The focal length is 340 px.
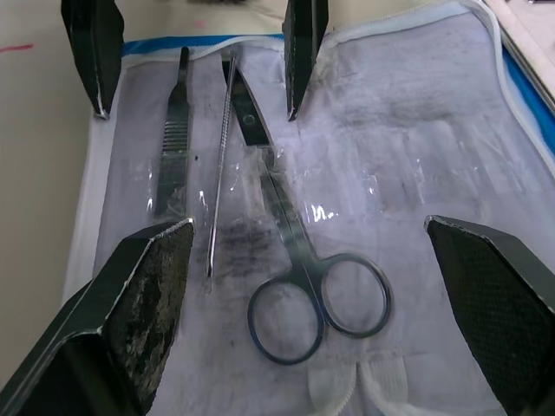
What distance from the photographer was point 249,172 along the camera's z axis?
0.429ft

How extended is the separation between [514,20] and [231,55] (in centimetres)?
15.1

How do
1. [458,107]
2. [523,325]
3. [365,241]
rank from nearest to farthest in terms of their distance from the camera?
[523,325]
[365,241]
[458,107]

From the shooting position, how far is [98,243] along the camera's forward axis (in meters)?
0.125

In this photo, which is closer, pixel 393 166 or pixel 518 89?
pixel 393 166

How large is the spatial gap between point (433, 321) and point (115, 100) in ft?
0.509

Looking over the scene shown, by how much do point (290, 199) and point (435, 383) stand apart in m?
0.075

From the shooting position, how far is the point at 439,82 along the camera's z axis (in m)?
0.155

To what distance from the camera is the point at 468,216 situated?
0.126 metres

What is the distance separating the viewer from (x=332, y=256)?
0.385 ft

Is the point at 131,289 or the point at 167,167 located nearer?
the point at 131,289

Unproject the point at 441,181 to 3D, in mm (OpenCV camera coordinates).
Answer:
(64, -10, 132)

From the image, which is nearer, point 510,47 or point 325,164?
point 325,164

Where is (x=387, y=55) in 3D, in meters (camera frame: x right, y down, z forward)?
(0.052, -0.072, 0.162)

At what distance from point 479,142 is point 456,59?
0.049 meters

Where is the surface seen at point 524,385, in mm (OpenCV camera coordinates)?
(46, 33, 63)

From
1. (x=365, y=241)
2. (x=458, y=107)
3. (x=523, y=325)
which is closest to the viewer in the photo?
(x=523, y=325)

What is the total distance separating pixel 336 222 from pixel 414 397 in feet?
0.194

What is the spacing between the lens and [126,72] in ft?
0.514

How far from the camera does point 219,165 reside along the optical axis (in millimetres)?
132

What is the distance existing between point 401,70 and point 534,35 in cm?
8.0

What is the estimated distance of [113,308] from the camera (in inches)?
2.25

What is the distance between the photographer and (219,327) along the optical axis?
0.107 m
